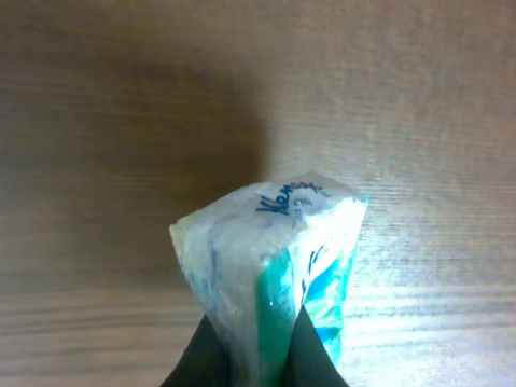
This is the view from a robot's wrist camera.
Getting the fingertips onto the pale green packet at pixel (265, 244) requires moving 0 cm right, 3 cm up and 1 cm back.
